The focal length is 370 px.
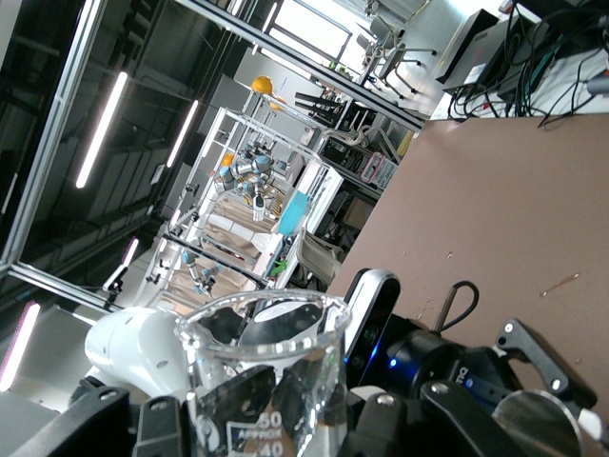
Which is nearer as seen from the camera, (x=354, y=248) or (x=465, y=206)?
(x=465, y=206)

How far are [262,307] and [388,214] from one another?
44.28 inches

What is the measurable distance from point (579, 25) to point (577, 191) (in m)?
0.35

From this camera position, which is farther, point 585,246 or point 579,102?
point 579,102

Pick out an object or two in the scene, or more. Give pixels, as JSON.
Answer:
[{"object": "glass beaker", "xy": [268, 374]}]

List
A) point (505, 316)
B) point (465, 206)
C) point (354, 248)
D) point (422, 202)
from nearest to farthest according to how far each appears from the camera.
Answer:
point (505, 316) → point (465, 206) → point (422, 202) → point (354, 248)

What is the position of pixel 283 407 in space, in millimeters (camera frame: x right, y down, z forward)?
(-6, 46, 94)

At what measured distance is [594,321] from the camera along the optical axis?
1.414 ft

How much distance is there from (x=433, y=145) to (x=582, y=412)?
103.1 centimetres

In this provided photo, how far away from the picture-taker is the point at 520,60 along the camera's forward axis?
821 mm

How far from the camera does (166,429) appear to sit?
0.09 metres

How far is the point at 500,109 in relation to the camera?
2.891ft

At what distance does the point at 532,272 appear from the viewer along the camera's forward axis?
55.1 centimetres

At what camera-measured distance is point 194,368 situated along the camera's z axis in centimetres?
10.0

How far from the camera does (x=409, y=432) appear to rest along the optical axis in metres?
0.10

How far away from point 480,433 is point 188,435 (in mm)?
71

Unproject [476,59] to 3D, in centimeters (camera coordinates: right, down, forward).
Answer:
(47.5, -47.7, 102.2)

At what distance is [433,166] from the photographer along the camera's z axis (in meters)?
1.07
